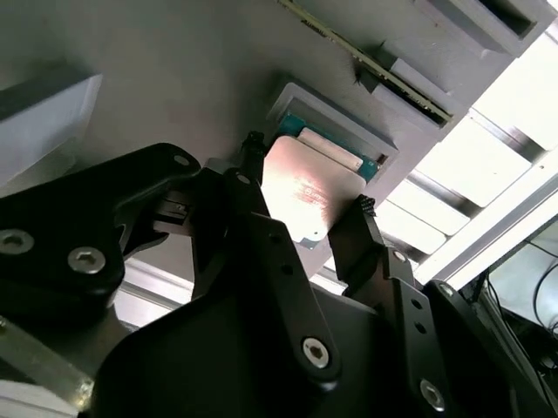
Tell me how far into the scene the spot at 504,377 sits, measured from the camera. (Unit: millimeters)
83 mm
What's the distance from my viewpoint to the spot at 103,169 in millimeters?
88 mm
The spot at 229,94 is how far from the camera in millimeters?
148 mm
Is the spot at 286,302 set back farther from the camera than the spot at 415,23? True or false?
false
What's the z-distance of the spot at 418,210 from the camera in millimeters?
188 mm
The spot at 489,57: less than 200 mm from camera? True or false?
true
